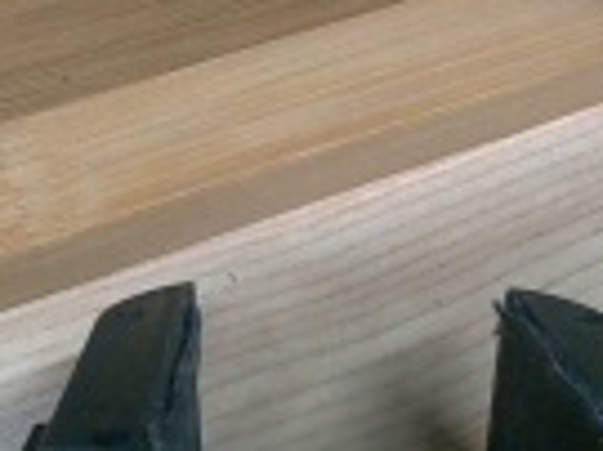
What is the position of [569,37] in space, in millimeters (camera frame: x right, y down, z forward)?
(36, -25, 138)

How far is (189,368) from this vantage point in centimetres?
8.6

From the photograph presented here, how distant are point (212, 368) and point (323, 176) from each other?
0.097 feet

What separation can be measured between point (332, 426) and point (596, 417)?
0.146 ft

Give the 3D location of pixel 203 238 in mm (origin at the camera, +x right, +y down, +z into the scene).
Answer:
(-13, 2, 124)

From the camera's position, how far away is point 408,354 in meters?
0.117

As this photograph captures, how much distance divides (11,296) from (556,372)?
0.219ft

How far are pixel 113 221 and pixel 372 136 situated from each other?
35mm

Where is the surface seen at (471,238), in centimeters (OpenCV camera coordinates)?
(2.2, 0.2, 12.8)

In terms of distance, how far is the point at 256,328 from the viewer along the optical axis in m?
0.118

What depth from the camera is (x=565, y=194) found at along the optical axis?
13.4cm

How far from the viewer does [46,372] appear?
113mm

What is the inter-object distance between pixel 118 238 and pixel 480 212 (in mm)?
48

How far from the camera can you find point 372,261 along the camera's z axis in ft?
0.411

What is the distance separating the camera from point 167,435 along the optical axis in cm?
7.3

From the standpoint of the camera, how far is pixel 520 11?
0.140 m

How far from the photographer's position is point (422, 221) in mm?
130

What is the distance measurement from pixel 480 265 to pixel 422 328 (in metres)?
0.013

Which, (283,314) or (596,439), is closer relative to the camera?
(596,439)
